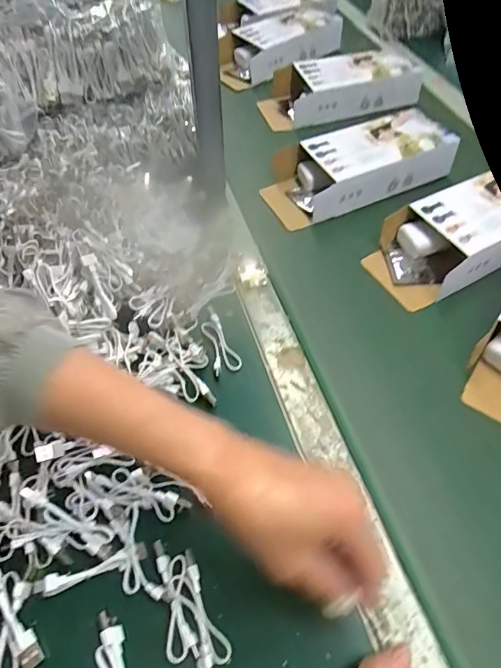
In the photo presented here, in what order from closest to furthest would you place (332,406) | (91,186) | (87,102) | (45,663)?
(45,663), (332,406), (91,186), (87,102)

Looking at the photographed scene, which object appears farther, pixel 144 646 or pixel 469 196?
pixel 469 196

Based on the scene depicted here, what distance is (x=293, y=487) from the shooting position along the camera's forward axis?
0.829ft

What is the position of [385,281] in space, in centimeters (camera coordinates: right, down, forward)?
(15.7, -6.1, 51.4)

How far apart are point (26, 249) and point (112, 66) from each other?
0.868ft

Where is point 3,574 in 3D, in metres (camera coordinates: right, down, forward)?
(-0.184, 0.179, 0.330)

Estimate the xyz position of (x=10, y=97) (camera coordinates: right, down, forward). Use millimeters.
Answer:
(-254, -250, 468)

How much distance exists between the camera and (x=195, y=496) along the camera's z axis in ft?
1.172

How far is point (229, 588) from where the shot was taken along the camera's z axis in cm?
32.8

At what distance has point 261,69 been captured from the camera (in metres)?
0.781

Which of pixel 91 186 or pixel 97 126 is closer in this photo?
pixel 91 186

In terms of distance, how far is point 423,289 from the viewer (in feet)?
1.643

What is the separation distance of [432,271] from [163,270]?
301 millimetres

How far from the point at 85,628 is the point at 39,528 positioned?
0.259 ft

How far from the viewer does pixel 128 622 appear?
0.319 metres

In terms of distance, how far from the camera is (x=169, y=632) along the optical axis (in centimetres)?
31.0

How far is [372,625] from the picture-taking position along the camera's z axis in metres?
0.317

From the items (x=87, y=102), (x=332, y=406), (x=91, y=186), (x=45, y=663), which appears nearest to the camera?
(x=45, y=663)

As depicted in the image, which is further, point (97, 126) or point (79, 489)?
point (97, 126)

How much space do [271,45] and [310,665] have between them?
861 mm

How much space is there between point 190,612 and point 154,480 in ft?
0.329

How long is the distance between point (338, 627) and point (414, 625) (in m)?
0.056

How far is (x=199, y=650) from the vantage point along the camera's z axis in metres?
0.302
